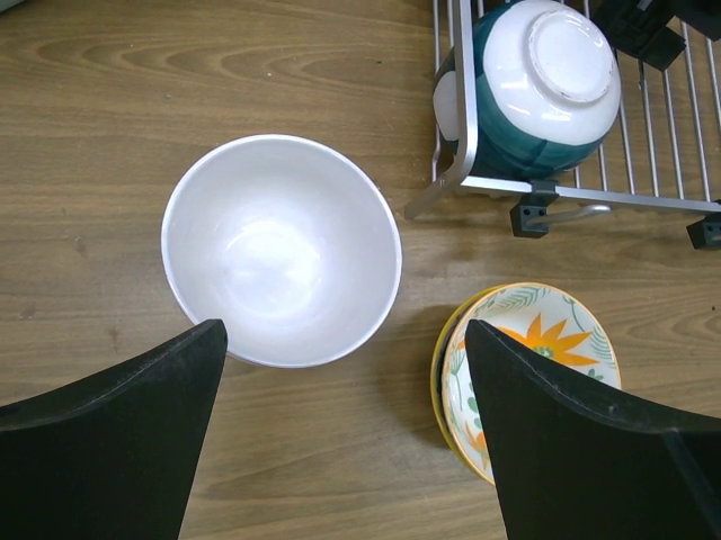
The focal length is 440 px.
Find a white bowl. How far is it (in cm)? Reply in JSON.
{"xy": [282, 241], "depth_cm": 26.5}
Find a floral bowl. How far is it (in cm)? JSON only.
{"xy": [536, 314], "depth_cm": 28.5}
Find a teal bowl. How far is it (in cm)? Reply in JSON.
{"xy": [544, 62], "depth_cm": 23.9}
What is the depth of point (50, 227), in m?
0.266
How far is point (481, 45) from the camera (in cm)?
24.8
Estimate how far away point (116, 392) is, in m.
0.087
